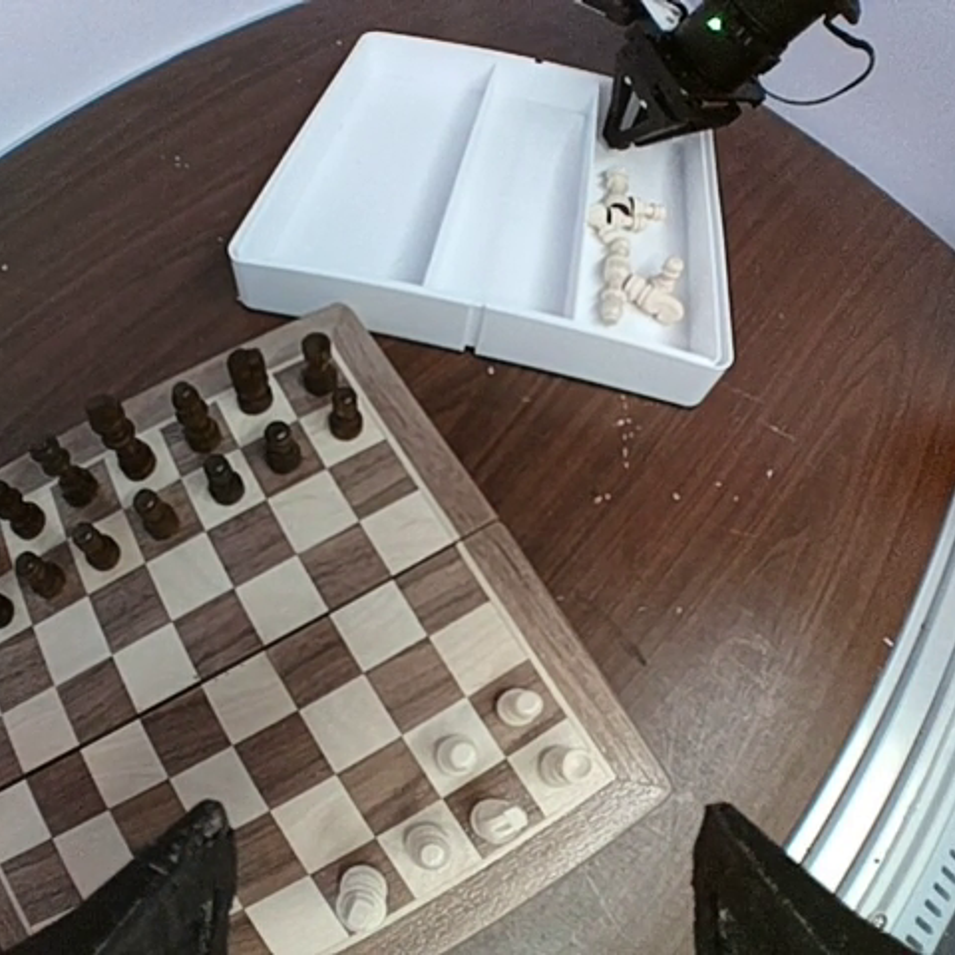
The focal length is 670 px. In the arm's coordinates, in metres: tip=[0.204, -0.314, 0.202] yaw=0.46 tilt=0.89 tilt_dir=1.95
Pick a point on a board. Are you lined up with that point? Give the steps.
Board: pixel (275, 661)
Where the gripper would land, going straight down: (422, 818)
Gap right in the image ≈ -0.061 m
Gap up in the image ≈ 0.060 m
Image right, in the arm's axes = (cos(yaw), sin(yaw)) = (cos(0.46), sin(0.46)) = (0.896, 0.444)
Image up, in the arm's axes = (-sin(yaw), cos(yaw)) = (-0.444, 0.896)
Move = gap right · image right + gap up · image up = -0.061 · (0.896, 0.444) + 0.060 · (-0.444, 0.896) = (-0.081, 0.027) m
Goal = tip + move = (0.204, -0.314) + (-0.081, 0.027) = (0.123, -0.287) m
Distance to move = √((-0.081)² + 0.027²) = 0.085 m
Lined up (within 0.02 m)? 0.085 ≥ 0.02, so no
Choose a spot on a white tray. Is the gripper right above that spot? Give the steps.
White tray: pixel (426, 203)
Where the gripper would land, going straight down: (422, 818)
Gap right in the image ≈ -0.009 m
Gap up in the image ≈ 0.353 m
Image right, in the arm's axes = (cos(yaw), sin(yaw)) = (cos(0.46), sin(0.46)) = (0.896, 0.444)
Image up, in the arm's axes = (-sin(yaw), cos(yaw)) = (-0.444, 0.896)
Move = gap right · image right + gap up · image up = -0.009 · (0.896, 0.444) + 0.353 · (-0.444, 0.896) = (-0.165, 0.312) m
Goal = tip + move = (0.204, -0.314) + (-0.165, 0.312) = (0.039, -0.002) m
Distance to move = √((-0.165)² + 0.312²) = 0.353 m
Lined up (within 0.02 m)? 0.353 ≥ 0.02, so no
